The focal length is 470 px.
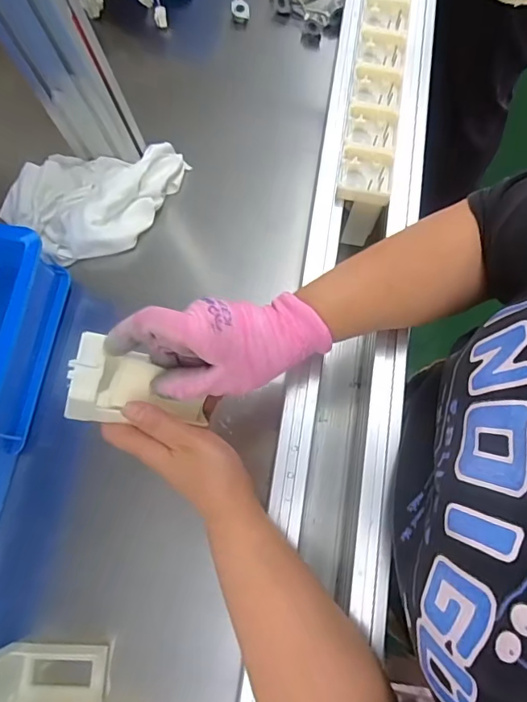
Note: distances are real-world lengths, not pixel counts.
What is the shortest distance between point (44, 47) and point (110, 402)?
0.377 metres

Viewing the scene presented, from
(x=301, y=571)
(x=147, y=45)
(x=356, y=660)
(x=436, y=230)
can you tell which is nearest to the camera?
(x=356, y=660)

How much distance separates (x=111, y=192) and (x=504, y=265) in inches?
18.51

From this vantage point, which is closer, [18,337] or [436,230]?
[436,230]

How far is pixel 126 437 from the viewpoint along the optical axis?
1.131 ft

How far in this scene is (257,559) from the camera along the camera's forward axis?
31.4 cm

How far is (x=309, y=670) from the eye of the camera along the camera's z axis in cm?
28.0

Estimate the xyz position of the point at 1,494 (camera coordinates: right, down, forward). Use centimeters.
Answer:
(-28.2, 15.5, 52.0)

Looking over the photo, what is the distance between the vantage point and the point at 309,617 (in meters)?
0.299

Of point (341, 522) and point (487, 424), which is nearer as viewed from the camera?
point (487, 424)

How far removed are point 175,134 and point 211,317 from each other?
2.143ft

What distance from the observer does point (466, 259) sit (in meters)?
0.342

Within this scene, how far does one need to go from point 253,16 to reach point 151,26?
0.531 feet

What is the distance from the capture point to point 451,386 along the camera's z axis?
11.72 inches

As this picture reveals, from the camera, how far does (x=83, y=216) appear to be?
22.58 inches

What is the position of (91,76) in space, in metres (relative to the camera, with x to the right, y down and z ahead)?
(-0.180, -0.289, 0.503)

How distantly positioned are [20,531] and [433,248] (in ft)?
1.710

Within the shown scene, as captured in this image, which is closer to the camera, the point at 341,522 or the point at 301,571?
the point at 301,571

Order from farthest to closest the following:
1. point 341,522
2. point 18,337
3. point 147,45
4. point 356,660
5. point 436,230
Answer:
point 147,45 → point 18,337 → point 341,522 → point 436,230 → point 356,660

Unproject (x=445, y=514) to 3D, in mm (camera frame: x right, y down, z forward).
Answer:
(101, 90, 252)

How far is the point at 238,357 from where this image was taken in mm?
322

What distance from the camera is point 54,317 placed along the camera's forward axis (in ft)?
1.900

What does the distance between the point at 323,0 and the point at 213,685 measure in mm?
958
